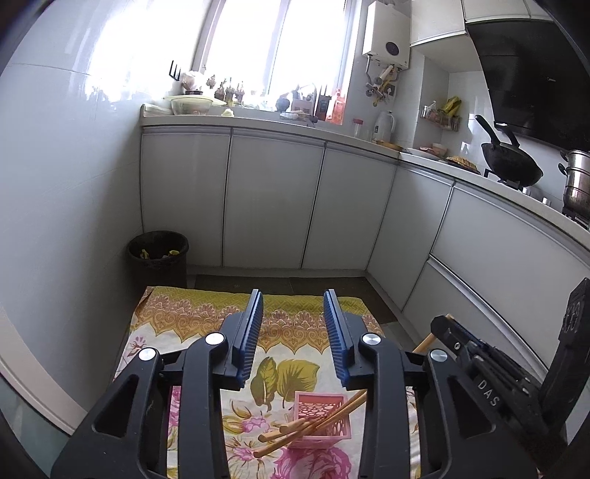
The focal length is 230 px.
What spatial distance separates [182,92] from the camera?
3.604ft

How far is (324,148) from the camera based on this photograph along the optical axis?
36.71 inches

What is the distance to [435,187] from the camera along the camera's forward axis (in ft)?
2.620

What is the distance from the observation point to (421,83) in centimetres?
106.4

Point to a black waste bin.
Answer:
(159, 254)

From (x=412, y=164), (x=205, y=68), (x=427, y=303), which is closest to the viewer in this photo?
(x=427, y=303)

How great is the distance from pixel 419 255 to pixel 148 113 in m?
1.316

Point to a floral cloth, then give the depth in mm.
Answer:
(177, 316), 452 mm

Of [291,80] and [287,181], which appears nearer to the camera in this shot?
[287,181]

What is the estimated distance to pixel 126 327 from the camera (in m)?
0.668

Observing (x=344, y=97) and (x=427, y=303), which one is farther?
(x=344, y=97)

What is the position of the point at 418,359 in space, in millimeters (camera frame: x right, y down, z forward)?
(47, 45, 69)

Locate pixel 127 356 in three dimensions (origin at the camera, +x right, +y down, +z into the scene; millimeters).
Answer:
(-336, 230, 319)

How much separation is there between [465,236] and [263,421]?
823 mm

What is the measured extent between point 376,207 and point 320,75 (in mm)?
1073

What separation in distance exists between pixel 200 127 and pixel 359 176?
74.6 centimetres

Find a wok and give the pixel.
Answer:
(512, 162)

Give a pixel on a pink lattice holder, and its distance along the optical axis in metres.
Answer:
[320,414], 0.261 metres

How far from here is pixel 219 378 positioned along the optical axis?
64 mm

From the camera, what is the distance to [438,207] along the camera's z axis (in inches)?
30.88

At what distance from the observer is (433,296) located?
2.590 ft
